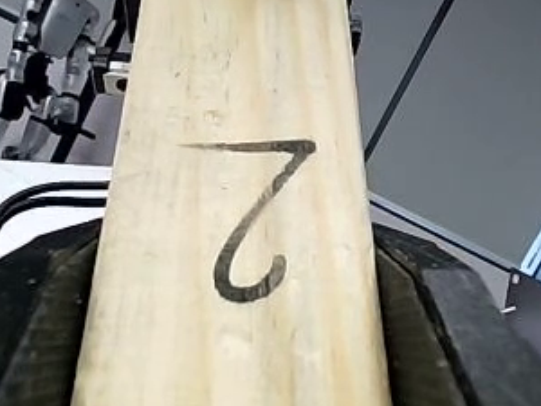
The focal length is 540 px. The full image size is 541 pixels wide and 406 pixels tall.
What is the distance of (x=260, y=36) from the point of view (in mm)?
104

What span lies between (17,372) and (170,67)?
0.06 metres

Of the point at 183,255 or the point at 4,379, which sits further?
the point at 183,255

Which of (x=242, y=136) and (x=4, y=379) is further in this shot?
(x=242, y=136)

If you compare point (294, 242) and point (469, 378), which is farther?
point (294, 242)

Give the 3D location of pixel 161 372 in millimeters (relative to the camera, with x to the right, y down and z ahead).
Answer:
(-14, 22, 71)

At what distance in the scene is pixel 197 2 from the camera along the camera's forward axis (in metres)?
0.11

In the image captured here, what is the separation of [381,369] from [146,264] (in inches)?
1.41

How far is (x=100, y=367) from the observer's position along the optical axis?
0.07 m

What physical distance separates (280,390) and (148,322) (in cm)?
2.0

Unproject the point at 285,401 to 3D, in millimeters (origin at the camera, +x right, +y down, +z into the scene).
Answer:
(2, 25, 71)

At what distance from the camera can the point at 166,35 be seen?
0.10 meters

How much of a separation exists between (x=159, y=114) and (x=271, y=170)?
0.073 feet

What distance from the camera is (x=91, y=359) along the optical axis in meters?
0.07

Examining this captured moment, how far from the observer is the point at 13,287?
0.07 meters

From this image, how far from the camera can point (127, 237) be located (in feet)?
0.27

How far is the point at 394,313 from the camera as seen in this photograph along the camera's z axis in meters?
0.08

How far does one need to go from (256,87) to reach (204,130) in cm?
1.4

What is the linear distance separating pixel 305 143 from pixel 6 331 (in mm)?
54

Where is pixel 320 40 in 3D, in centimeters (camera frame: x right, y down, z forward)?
(1.0, -3.2, 10.6)

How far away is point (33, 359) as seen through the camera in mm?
62
